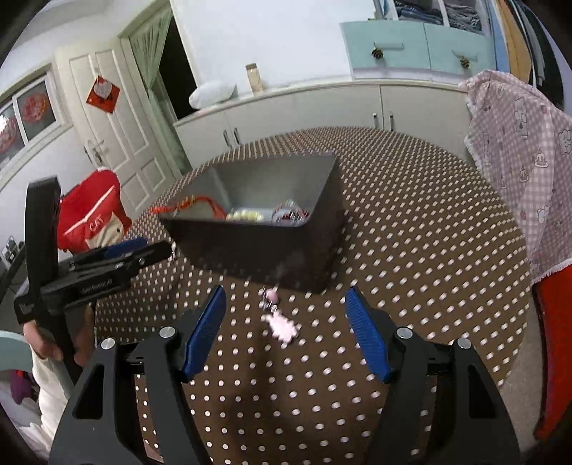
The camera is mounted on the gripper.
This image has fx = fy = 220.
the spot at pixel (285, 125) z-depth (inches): 37
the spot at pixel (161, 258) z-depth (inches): 7
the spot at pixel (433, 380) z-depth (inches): 3
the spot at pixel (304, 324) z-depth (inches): 6
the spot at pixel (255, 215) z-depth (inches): 9
